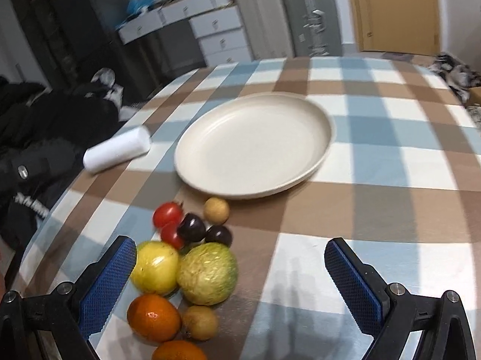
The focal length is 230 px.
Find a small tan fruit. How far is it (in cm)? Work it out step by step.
Location: (215, 210)
Edges: (203, 209), (229, 212)
Span in pixels = √((229 − 203)² + (212 − 209)²) = 26 px
Actual span ≈ 2.5 cm
Distance = focal length × actual span ÷ span in pixels = 230 × 2.5 ÷ 26 = 22.1 cm
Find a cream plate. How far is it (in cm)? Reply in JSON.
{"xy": [252, 142], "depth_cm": 29.8}
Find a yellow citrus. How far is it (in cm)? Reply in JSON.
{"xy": [154, 268], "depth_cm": 15.9}
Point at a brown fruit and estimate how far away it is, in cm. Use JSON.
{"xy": [200, 322], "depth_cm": 13.9}
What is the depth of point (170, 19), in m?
1.341
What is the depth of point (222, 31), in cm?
138.0
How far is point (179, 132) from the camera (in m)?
0.382
